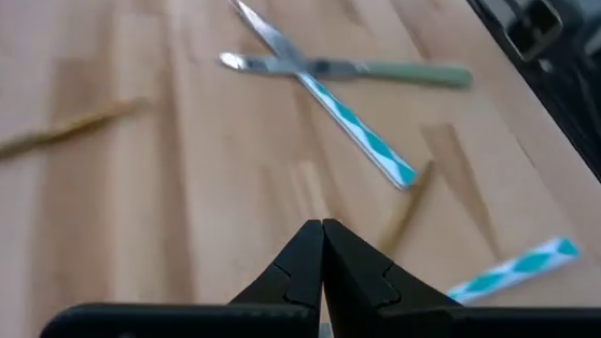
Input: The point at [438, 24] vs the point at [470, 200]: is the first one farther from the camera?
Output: Yes.
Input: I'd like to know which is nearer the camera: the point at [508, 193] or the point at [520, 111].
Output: The point at [508, 193].
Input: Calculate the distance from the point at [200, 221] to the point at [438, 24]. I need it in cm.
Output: 30.6 cm.
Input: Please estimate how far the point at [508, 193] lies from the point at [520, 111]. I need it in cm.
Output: 9.2 cm.
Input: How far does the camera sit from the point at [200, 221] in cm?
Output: 21.1 cm.
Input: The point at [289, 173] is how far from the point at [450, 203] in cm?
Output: 11.6 cm.
